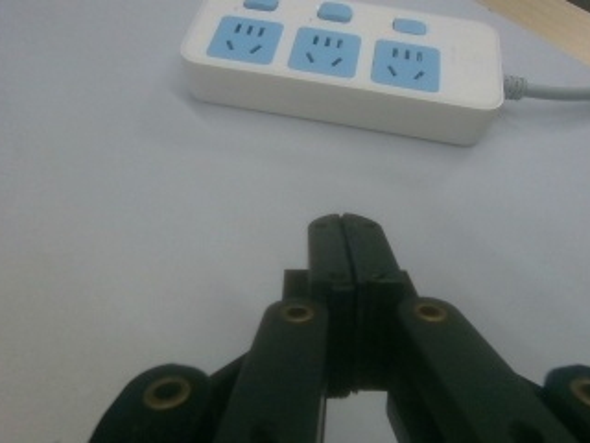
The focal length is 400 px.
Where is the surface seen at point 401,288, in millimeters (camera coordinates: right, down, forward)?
(21, 14, 80)

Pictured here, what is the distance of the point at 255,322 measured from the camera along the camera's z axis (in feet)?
0.563

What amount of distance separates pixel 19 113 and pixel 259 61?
5.37 inches

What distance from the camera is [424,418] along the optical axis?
0.061 metres

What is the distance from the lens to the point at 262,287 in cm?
17.9

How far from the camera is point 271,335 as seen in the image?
67mm

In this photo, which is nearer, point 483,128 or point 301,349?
point 301,349

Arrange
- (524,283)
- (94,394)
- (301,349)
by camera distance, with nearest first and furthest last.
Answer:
(301,349) < (94,394) < (524,283)

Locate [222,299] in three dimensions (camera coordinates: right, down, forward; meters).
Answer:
(-0.032, 0.034, 0.176)

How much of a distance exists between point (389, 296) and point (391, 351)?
1.1cm

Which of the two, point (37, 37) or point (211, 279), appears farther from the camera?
point (37, 37)

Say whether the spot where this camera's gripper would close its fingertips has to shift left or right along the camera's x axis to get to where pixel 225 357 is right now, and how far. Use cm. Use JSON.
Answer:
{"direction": "left", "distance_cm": 4.0}

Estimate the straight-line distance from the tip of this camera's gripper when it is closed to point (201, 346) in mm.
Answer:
86

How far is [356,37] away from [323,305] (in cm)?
18.2

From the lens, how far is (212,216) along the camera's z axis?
0.640 feet

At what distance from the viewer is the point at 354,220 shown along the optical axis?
115 millimetres

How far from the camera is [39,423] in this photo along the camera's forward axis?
0.497 ft

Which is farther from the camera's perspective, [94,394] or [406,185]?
[406,185]

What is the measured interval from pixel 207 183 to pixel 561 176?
0.623 feet

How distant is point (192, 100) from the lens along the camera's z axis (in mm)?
230

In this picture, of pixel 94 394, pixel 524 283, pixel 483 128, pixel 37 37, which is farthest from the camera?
pixel 37 37

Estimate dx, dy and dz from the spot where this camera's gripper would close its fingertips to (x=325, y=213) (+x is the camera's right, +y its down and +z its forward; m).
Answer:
(0.003, -0.011, 0.086)

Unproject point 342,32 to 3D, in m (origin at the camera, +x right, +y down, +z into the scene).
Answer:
(0.026, -0.102, 0.216)

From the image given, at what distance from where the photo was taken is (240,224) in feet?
0.635

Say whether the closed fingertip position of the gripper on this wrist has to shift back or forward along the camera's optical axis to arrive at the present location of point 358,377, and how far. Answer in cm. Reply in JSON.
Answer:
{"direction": "back", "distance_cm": 3.1}

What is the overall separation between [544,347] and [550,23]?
27.7 cm

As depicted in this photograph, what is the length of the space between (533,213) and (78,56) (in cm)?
27.5
